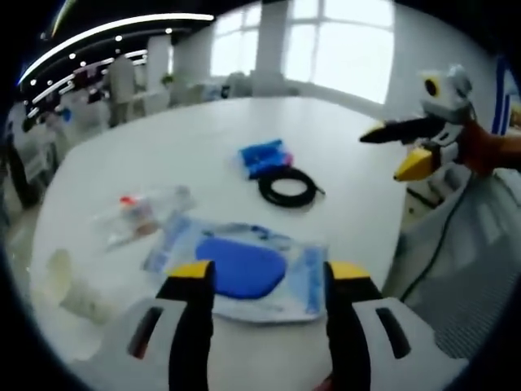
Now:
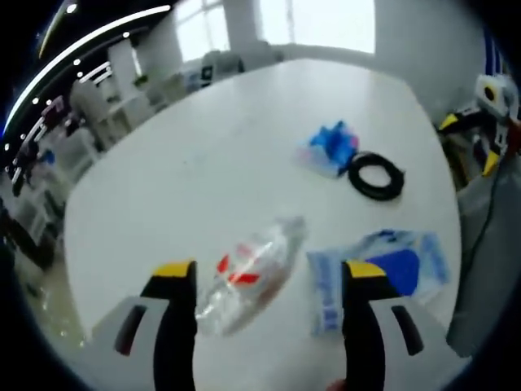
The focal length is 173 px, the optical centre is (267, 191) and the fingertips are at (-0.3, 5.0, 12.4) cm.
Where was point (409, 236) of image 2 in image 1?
[284, 241]
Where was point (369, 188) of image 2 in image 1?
[273, 194]
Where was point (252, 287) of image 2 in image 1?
[132, 216]
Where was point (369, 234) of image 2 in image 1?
[238, 222]
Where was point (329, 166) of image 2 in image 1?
[244, 170]
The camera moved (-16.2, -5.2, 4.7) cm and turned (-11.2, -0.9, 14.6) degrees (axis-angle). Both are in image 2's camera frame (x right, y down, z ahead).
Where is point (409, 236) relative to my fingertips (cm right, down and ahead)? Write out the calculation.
Same point in image 1: (284, 241)
Lens distortion: too large to triangulate
Depth by eye ≈ 18.2 cm
Right of the camera ≈ 20.6 cm
Down from the camera ≈ 6.5 cm
Offset = (right, down, depth) − fingertips = (20.6, 6.5, 18.2) − (-0.3, 5.0, 12.4) = (20.9, 1.5, 5.8) cm
Between the fingers? no
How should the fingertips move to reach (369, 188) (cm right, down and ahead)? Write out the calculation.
Same point in image 1: (273, 194)
Lens distortion: too large to triangulate
Depth by eye ≈ 24.6 cm
Right of the camera ≈ 16.7 cm
Down from the camera ≈ -0.5 cm
Offset = (right, down, depth) − fingertips = (16.7, -0.5, 24.6) − (-0.3, 5.0, 12.4) = (17.0, -5.5, 12.2) cm
Between the fingers? no
